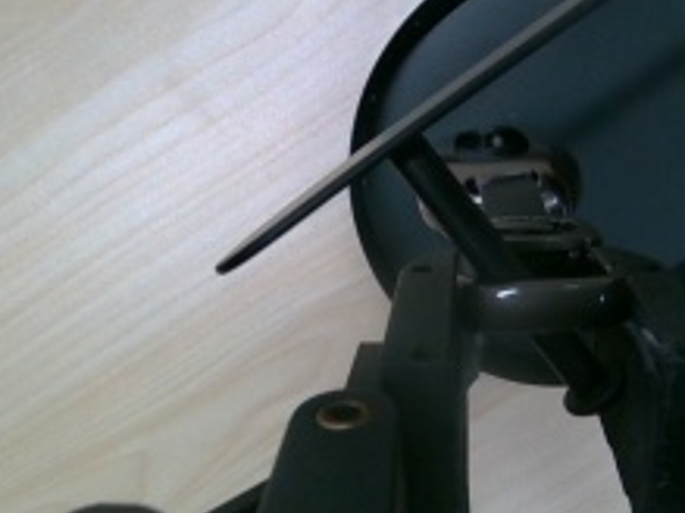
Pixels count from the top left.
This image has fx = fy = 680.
**Question:** What's the depth of point x=636, y=48 in this frame (cm)?
**Answer:** Looks like 23.3 cm.

**Question:** Ranking point x=223, y=10 and point x=64, y=376 by distance from the camera, which comes out farther?
**Answer:** Point x=64, y=376 is more distant.

**Question:** Can you estimate how far point x=636, y=48 is from point x=573, y=129 (cm)?
**Answer:** Estimated: 3.7 cm.

**Question:** Depth reading at point x=236, y=464 (cm)?
**Answer:** The depth is 29.9 cm.

**Question:** From the camera, how far is point x=573, y=129 (cm)?
**Answer:** I'd say 24.3 cm.

**Question:** In this picture, how far from the camera is point x=151, y=417 (cm)?
**Answer:** That's 29.9 cm.

**Question:** Estimate the distance between the camera and point x=220, y=245. (Unit: cm)
**Answer:** Maybe 27.8 cm.

**Question:** I need the actual distance from point x=151, y=417 to point x=223, y=10, not the on-screen one. (Unit: cm)
**Answer:** 16.5 cm or so.

